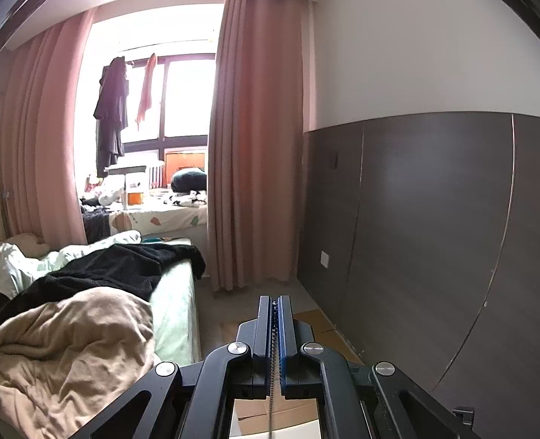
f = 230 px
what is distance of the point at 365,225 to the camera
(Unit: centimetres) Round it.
Approx. 104cm
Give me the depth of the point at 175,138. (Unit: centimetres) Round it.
Approx. 228cm
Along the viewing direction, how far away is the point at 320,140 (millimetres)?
Approx. 1420mm
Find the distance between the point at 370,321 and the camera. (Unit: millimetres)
Approx. 971mm
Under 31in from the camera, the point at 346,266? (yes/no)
No
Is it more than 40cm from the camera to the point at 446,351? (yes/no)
Yes
